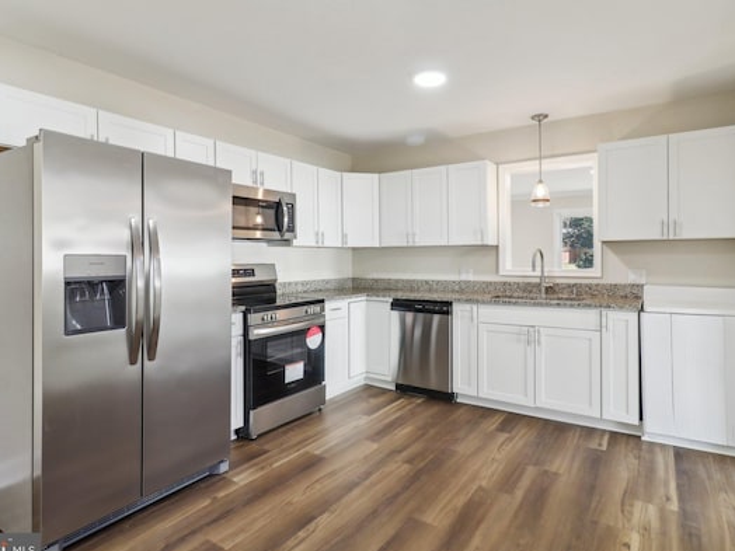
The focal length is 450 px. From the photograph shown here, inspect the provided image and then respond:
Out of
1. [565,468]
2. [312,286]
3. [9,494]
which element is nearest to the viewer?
[9,494]

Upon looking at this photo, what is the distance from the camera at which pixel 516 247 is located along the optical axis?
13.9ft

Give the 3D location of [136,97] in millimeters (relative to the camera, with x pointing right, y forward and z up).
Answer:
(-1580, 3137, 1229)

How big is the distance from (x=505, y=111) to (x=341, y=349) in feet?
8.24

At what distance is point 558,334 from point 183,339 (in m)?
2.60

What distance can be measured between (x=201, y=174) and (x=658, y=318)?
9.95 ft

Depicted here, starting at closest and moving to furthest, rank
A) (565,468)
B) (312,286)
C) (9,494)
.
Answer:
(9,494), (565,468), (312,286)

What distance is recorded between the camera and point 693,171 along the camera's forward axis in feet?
10.00

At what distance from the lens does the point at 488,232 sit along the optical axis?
4081mm

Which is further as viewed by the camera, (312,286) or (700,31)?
(312,286)

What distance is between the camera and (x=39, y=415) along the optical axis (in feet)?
6.37

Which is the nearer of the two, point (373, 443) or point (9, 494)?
point (9, 494)

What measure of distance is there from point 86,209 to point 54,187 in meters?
0.15

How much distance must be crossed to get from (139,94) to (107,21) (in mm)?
848

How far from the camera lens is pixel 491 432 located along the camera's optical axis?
321 cm

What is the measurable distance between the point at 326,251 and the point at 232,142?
1528mm

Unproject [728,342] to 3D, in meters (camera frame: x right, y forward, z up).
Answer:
(2.27, 2.68, -0.42)

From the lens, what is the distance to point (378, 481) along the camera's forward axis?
101 inches

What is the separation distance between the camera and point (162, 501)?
7.96 ft

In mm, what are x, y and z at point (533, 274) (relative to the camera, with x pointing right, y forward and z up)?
(1560, 4080, 15)

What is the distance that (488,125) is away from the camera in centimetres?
405

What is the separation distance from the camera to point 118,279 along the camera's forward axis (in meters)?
2.18
